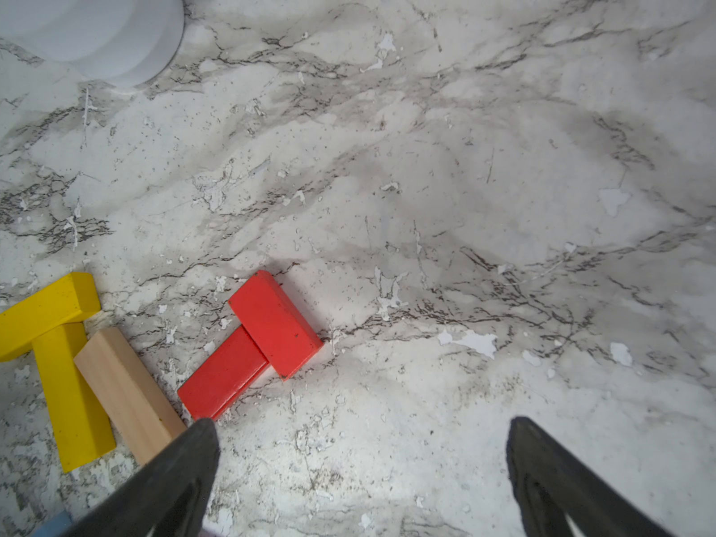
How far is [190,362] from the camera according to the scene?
0.211 meters

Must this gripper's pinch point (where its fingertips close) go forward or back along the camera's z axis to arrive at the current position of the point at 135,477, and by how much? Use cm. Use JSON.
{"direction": "back", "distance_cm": 2.4}

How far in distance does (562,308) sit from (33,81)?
1.433ft

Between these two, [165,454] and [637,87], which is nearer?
[165,454]

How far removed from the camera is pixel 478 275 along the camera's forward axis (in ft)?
0.600

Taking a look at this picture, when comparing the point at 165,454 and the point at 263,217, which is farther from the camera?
the point at 263,217

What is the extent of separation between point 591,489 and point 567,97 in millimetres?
196

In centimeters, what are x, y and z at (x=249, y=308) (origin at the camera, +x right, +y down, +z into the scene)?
(-6.8, 2.3, 19.0)

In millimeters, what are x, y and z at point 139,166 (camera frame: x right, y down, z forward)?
(-168, -73, 228)

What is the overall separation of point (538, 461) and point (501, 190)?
0.467 ft

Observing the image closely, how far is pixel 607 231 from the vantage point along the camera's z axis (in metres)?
0.173

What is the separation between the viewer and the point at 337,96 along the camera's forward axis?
206 mm

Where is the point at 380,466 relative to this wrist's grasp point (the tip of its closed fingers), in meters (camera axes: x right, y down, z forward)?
(0.014, 0.062, 0.089)

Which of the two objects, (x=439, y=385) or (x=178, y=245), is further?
(x=178, y=245)

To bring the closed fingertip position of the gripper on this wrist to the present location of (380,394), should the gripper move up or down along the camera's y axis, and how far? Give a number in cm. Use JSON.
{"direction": "down", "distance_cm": 2.3}

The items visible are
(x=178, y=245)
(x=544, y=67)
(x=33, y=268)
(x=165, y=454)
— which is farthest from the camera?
(x=33, y=268)

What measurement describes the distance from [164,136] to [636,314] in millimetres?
328

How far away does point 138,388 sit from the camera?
20.1 cm

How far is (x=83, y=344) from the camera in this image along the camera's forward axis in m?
0.222

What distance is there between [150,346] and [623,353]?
301 millimetres

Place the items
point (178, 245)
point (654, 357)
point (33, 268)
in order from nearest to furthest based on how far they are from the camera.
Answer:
point (654, 357)
point (178, 245)
point (33, 268)

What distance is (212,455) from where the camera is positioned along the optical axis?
3.80 inches

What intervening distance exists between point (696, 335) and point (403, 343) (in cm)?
15.4

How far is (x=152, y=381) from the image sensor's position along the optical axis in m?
0.211

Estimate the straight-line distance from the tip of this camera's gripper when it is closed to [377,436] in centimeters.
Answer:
10.2

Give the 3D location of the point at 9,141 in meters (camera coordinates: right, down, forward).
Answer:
(-0.298, -0.101, 0.251)

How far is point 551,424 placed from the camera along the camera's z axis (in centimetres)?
17.1
